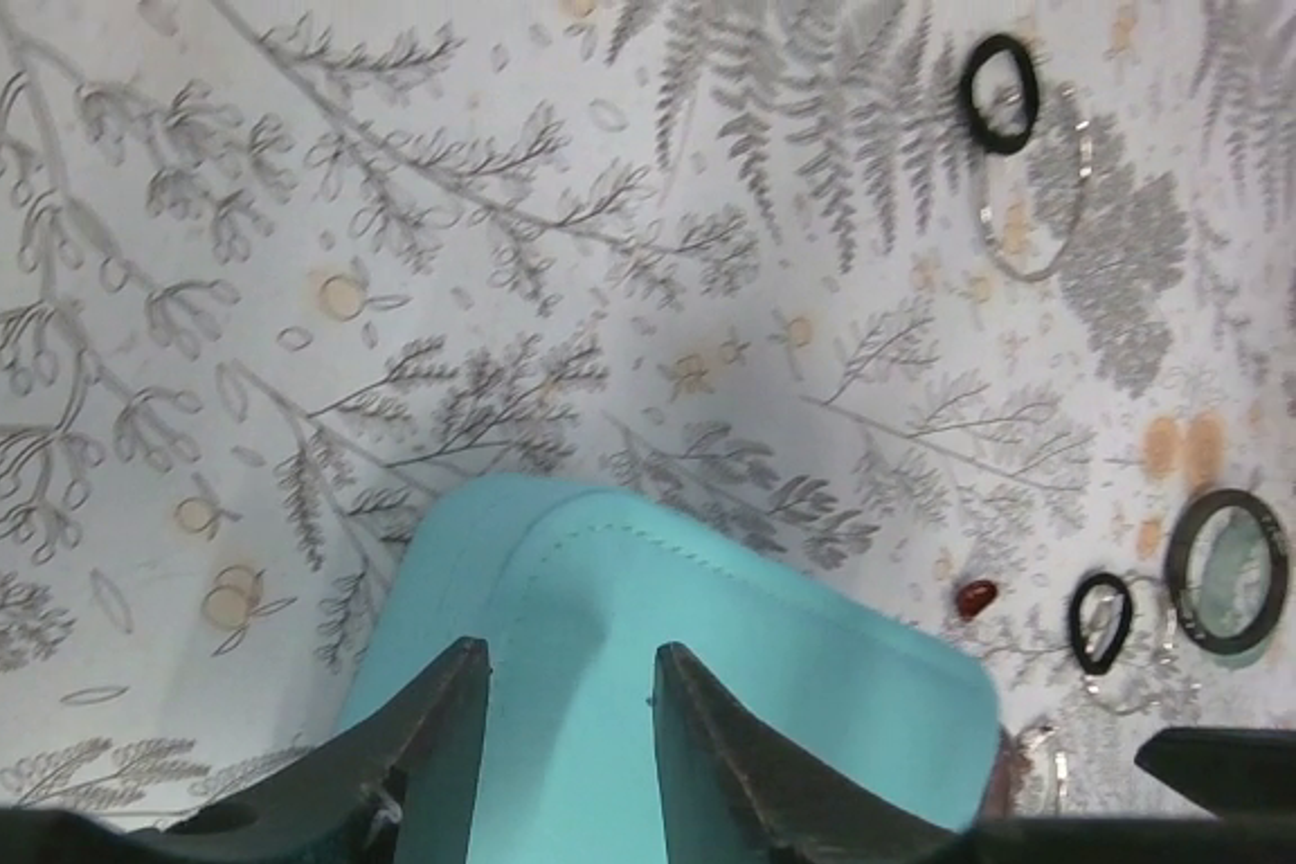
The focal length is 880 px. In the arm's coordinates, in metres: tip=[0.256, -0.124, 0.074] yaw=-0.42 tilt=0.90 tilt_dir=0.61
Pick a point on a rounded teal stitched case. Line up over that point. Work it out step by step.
Rounded teal stitched case: at (572, 574)
Going straight down, the gripper lands at: (527, 649)
Error right in the image ≈ 0.010 m
Error up in the image ≈ 0.012 m
Image right, in the arm's axes = (cos(yaw), sin(yaw)) = (cos(-0.42), sin(-0.42)) = (0.913, -0.408)
Image up, in the arm's axes = (-sin(yaw), cos(yaw)) = (0.408, 0.913)
Move = error right × image right + error up × image up = 0.010 × (0.913, -0.408) + 0.012 × (0.408, 0.913) = (0.014, 0.007) m
Goal = tip + move = (0.256, -0.124) + (0.014, 0.007) = (0.270, -0.117) m
Length of the move = √(0.014² + 0.007²) = 0.016 m
Lined up before the move (within 0.02 m)? 0.016 < 0.02, so yes
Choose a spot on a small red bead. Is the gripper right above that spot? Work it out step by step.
Small red bead: at (977, 595)
Going straight down, the gripper lands at: (527, 649)
Error right in the image ≈ 0.207 m
Error up in the image ≈ -0.018 m (measured in the arm's xy plane; from this camera angle, the point appears above the landing spot)
Image right, in the arm's axes = (cos(yaw), sin(yaw)) = (cos(-0.42), sin(-0.42)) = (0.913, -0.408)
Image up, in the arm's axes = (-sin(yaw), cos(yaw)) = (0.408, 0.913)
Move = error right × image right + error up × image up = 0.207 × (0.913, -0.408) + (-0.018) × (0.408, 0.913) = (0.182, -0.101) m
Goal = tip + move = (0.256, -0.124) + (0.182, -0.101) = (0.438, -0.225) m
Length of the move = √(0.182² + (-0.101)²) = 0.208 m
Lined up (within 0.02 m)? 0.208 ≥ 0.02, so no
